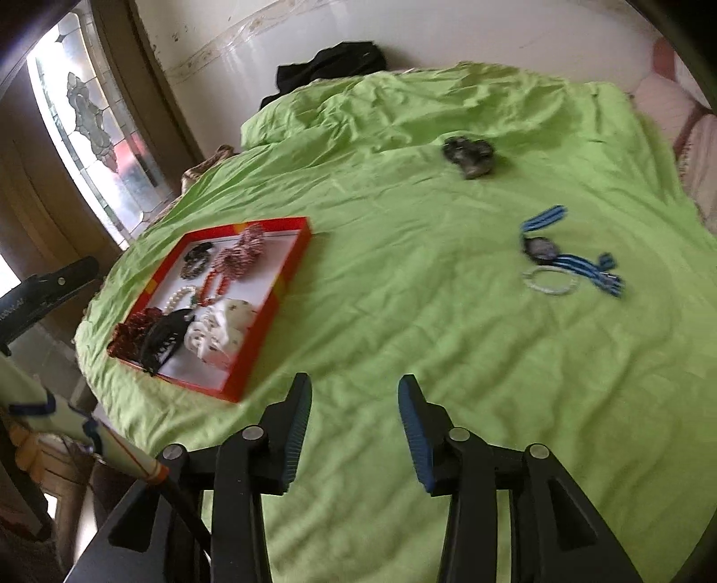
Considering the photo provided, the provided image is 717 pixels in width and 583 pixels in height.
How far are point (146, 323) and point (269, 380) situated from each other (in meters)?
0.232

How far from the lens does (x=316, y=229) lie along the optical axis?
395 millimetres

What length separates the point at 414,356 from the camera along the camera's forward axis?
237mm

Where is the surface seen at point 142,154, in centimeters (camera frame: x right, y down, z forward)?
(-92.7, -67.6, 78.4)

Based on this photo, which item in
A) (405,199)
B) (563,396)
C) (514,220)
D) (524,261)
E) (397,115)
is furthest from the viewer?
(397,115)

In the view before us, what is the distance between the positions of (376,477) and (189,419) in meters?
0.191

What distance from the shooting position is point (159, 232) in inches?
21.59

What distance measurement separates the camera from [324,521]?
0.160 meters

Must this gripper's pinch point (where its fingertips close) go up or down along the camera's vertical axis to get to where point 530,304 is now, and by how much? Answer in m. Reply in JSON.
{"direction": "up", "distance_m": 0.041}

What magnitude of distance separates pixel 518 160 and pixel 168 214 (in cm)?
85.6

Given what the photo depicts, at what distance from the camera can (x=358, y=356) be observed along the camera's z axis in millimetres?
249

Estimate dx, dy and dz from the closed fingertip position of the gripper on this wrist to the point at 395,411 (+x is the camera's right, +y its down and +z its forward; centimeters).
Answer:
(3.2, 4.5, 7.7)

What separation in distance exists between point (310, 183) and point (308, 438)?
1.528 ft

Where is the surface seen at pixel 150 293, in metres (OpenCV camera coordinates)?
(-0.346, -0.026, 0.372)

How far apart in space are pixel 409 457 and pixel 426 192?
0.367m

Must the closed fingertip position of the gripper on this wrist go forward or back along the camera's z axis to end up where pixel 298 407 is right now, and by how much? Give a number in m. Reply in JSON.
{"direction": "back", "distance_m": 0.043}

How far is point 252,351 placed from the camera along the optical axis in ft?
0.860

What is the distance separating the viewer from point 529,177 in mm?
368

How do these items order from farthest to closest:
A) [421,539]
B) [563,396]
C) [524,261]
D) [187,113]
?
1. [187,113]
2. [524,261]
3. [563,396]
4. [421,539]

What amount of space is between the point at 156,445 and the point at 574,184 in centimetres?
72.0

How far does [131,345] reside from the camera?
11.22 inches

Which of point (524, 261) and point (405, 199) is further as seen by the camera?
point (405, 199)

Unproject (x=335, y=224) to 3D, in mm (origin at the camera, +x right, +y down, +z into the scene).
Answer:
(-27, -125, 391)

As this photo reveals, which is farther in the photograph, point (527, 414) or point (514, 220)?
point (514, 220)

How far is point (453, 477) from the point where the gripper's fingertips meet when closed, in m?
0.075

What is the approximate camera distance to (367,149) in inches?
21.14

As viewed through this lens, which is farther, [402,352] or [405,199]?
[405,199]
